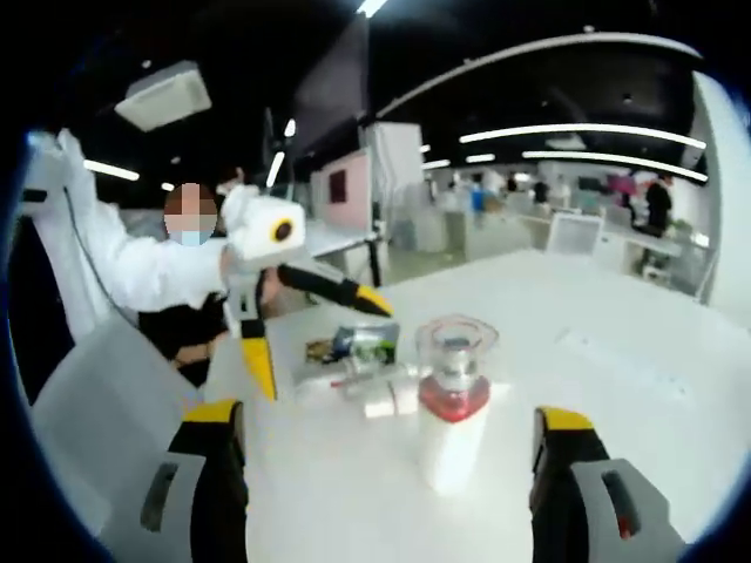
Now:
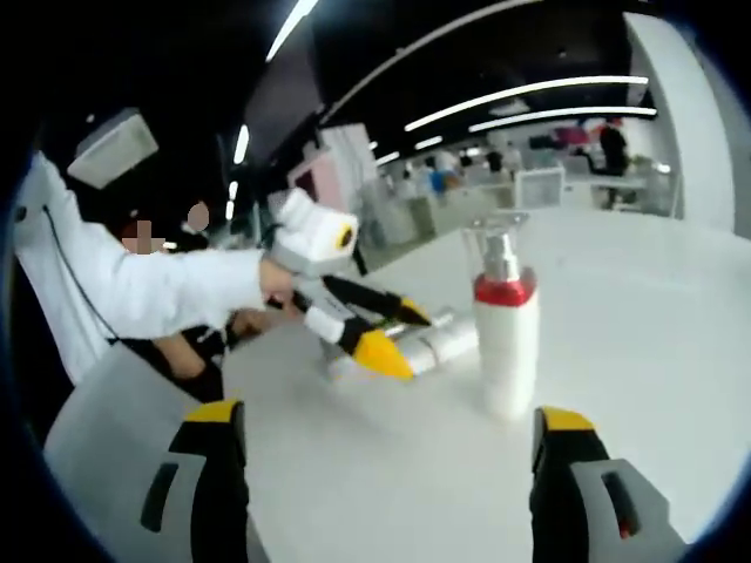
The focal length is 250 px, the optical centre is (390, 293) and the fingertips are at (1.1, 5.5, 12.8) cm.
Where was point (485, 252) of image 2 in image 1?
[437, 355]
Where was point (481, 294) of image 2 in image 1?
[423, 397]
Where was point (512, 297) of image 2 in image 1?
[451, 412]
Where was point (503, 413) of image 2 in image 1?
[435, 488]
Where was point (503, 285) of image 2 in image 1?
[446, 398]
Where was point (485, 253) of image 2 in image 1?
[437, 357]
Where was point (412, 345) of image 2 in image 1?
[376, 388]
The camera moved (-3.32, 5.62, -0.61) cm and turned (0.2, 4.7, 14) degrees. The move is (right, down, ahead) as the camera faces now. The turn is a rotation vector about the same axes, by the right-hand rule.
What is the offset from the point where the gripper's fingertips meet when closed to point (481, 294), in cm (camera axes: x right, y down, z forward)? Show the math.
In image 1: (423, 397)
Lens distortion: small
Corrected for the turn = (423, 397) rotated by (-0.2, -4.7, -14) degrees = (427, 388)
Shift in y = 388 - 294 = 94 px
Pixels from centre = 388 - 293 = 95 px
Depth = (focal length · move down - pixels from centre · move ahead) / shift = (250 · 5.62 - 95 · (-0.61)) / 94 = (1405 - (-57.95)) / 94 = 1462.95 / 94 = 15.6 cm
Right of the camera ≈ 5.9 cm
Down from the camera ≈ 0.1 cm
From the fingertips = (right, down, depth) - fingertips = (5.9, 0.1, 15.6) - (1.1, 5.5, 12.8) = (4.8, -5.4, 2.8) cm
Between the fingers? no
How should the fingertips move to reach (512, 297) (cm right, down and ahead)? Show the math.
In image 1: (451, 412)
Lens distortion: too large to triangulate
Estimated depth ≈ 13.4 cm
Right of the camera ≈ 7.1 cm
Down from the camera ≈ 0.2 cm
From the fingertips = (right, down, depth) - fingertips = (7.1, 0.2, 13.4) - (1.1, 5.5, 12.8) = (6.0, -5.3, 0.6) cm
Between the fingers? no
